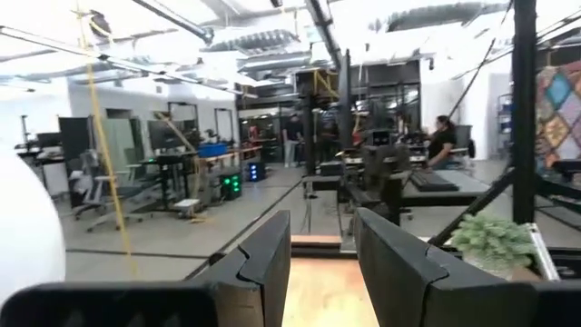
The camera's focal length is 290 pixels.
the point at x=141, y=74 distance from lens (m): 5.23
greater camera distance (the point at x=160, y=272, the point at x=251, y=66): point at x=251, y=66
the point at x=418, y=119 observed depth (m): 5.13
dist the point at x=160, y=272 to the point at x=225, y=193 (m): 2.62
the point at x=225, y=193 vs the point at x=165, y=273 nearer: point at x=165, y=273
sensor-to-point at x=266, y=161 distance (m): 5.99
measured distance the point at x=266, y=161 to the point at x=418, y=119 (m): 2.95
